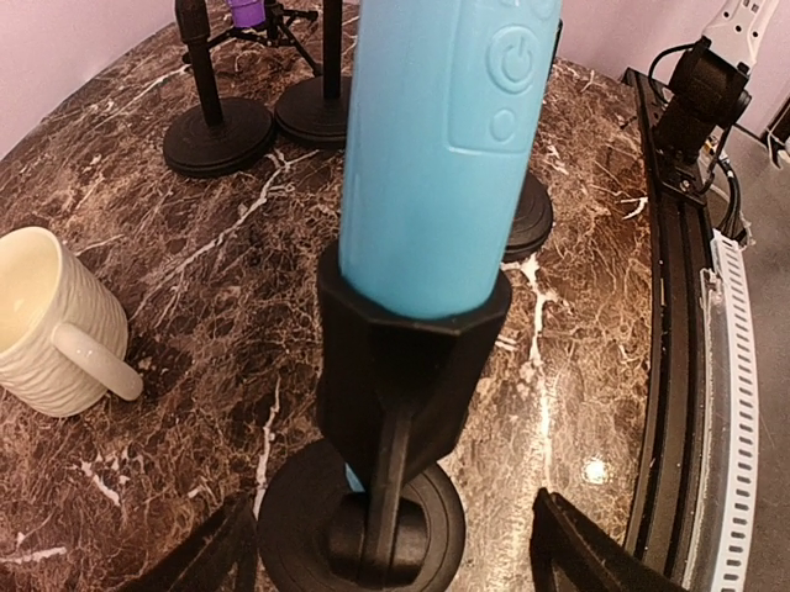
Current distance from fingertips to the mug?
19.1 centimetres
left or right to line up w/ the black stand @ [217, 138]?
left
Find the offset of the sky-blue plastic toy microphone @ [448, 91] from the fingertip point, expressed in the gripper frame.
right 0.6 centimetres, then up 9.1 centimetres, then back 0.1 centimetres
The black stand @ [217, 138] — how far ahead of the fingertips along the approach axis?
30.0 centimetres
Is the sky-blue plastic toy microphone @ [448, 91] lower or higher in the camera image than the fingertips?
higher
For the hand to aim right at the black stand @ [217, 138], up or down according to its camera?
up
